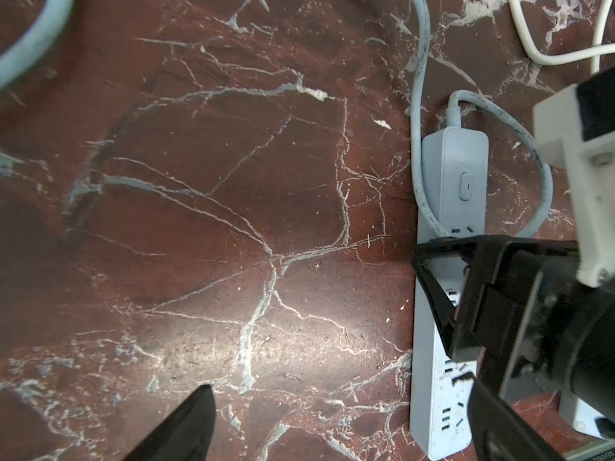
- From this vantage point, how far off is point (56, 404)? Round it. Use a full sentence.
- From the viewpoint of this photo, point (56, 404) is 16 centimeters away.
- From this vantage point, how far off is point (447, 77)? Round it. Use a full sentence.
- From the viewpoint of this photo, point (447, 77) is 22 centimeters away.
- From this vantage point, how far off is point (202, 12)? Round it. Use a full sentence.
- From the viewpoint of this photo, point (202, 12) is 17 centimeters away.
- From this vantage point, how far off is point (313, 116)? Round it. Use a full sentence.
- From the viewpoint of this photo, point (313, 116) is 19 centimeters away.
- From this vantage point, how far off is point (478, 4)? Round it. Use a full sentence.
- From the viewpoint of this photo, point (478, 4) is 22 centimeters away.
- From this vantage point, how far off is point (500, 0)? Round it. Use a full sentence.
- From the viewpoint of this photo, point (500, 0) is 23 centimeters away.
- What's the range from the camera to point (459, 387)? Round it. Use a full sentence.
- The z-distance from the camera to point (459, 387) is 20 centimeters.
